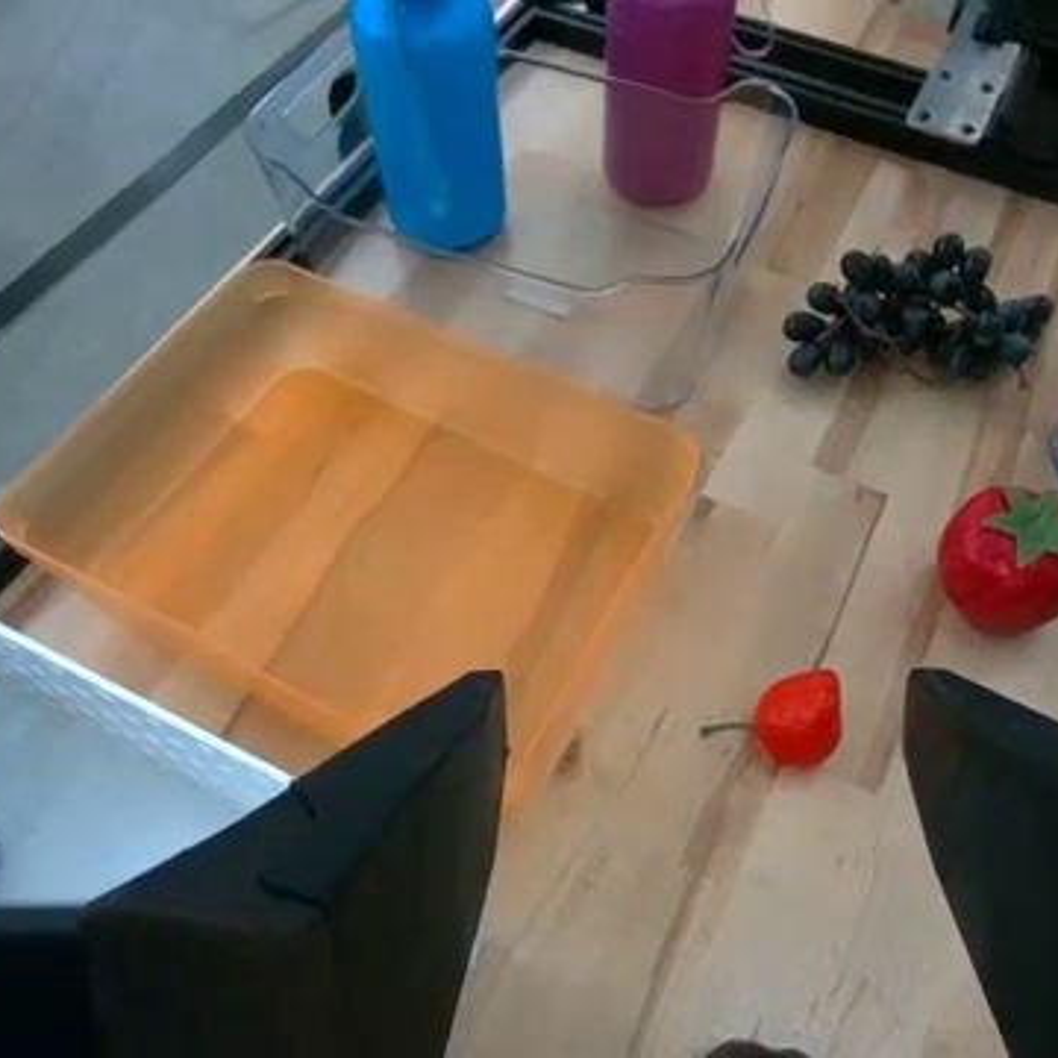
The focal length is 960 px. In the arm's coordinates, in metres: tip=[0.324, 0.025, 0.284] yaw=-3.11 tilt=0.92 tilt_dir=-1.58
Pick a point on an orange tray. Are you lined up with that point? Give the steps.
Orange tray: pixel (354, 530)
Going straight down, the gripper lands at: (614, 1012)
Gap right in the image: about -0.130 m
Gap up in the image: about 0.215 m
Image right, in the arm's axes = (cos(yaw), sin(yaw)) = (cos(-3.11), sin(-3.11)) = (-1.000, -0.032)
Image up, in the arm's axes = (-sin(yaw), cos(yaw)) = (0.032, -1.000)
Move = gap right * image right + gap up * image up = -0.130 * (-1.000, -0.032) + 0.215 * (0.032, -1.000) = (0.137, -0.211) m
Target = tip + move = (0.324, 0.025) + (0.137, -0.211) = (0.461, -0.186) m
Length of the move = sqrt(0.137^2 + (-0.211)^2) = 0.252 m
Lined up (within 0.02 m)? 0.252 >= 0.02, so no
